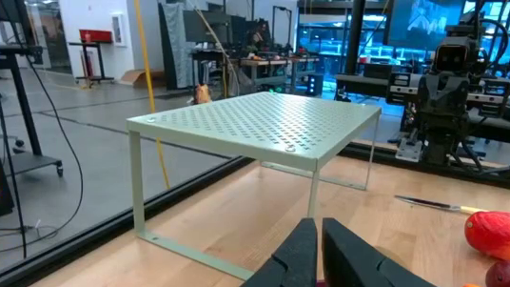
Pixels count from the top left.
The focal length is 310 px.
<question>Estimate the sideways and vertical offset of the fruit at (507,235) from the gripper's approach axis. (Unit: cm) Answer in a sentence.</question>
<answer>The alignment correction needed for the fruit at (507,235) in the gripper's frame is 25.7 cm to the right and 13.9 cm down.</answer>
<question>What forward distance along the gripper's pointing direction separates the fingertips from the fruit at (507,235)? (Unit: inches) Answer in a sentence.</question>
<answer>Only counting the approach direction, the fruit at (507,235) is forward of the fingertip plane by 8.9 in.</answer>
